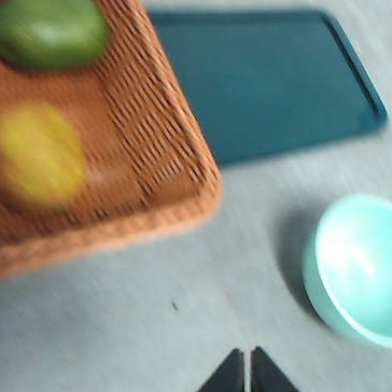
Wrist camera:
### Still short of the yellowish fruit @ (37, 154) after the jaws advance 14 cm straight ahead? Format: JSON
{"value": true}

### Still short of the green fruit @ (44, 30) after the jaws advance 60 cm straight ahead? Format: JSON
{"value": false}

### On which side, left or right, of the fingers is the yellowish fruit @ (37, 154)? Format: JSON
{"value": "left"}

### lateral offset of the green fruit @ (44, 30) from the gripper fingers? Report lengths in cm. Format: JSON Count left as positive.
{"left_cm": 13.5}

